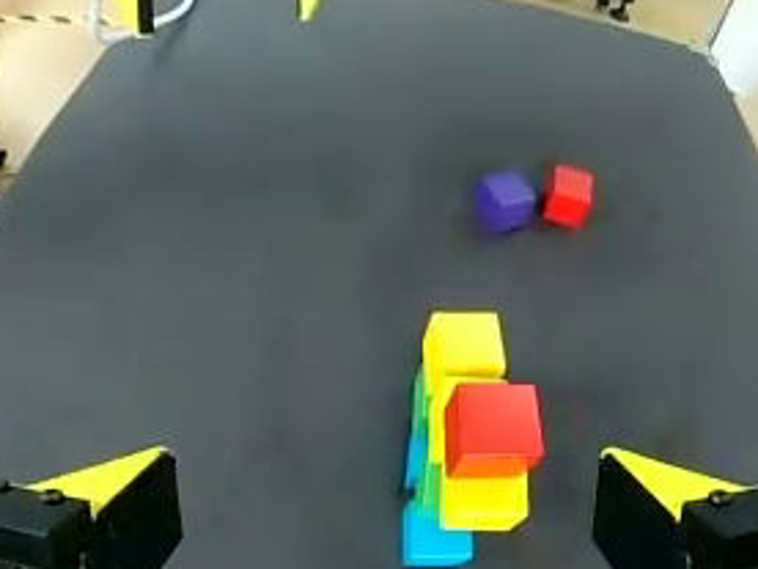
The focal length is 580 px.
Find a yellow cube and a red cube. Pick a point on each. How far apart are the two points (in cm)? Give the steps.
Yellow cube: at (473, 501), depth ≈ 21.3 cm
Red cube: at (490, 413), depth ≈ 20.4 cm
Gap in the image plane ≈ 4.0 cm
Depth gap = 21.3 − 20.4 = 0.9 cm
Straight-line distance = √(gap in the image plane² + depth gap²) = √(4.0² + 0.9²) = 4.1 cm
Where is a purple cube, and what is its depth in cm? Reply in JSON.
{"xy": [503, 193], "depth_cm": 39.8}
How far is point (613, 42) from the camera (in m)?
0.607
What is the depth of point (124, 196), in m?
0.392
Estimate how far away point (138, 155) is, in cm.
41.8
